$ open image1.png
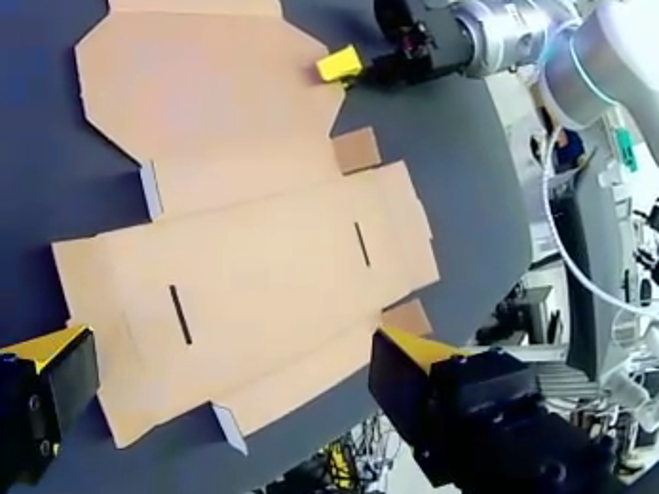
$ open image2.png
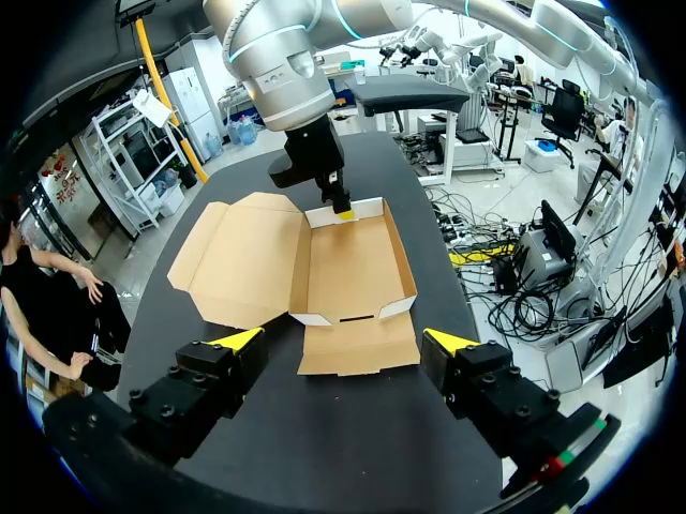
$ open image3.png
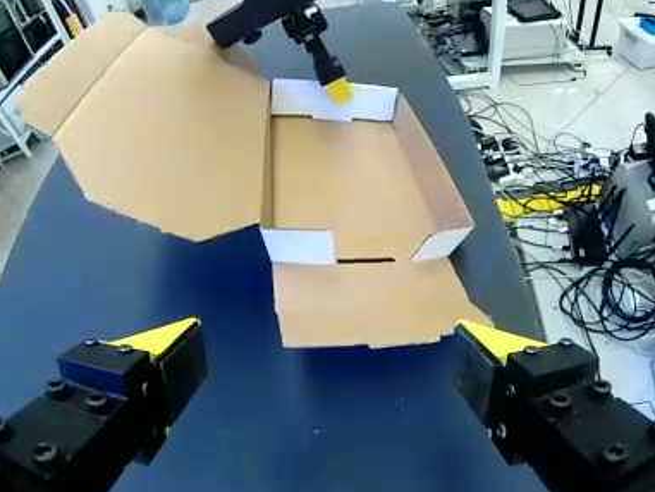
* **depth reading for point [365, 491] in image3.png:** 213 millimetres
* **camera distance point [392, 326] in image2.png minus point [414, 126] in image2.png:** -1853 millimetres
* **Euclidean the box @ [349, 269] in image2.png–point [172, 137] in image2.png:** 3833 millimetres
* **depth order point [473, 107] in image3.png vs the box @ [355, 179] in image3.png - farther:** point [473, 107] in image3.png
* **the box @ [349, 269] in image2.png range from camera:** 338 millimetres
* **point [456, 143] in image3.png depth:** 367 millimetres
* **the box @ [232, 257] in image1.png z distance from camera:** 296 millimetres
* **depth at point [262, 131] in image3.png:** 270 millimetres
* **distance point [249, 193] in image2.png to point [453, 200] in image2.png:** 1434 millimetres
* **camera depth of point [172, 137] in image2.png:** 2405 millimetres
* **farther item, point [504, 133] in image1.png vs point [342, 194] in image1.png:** point [504, 133] in image1.png
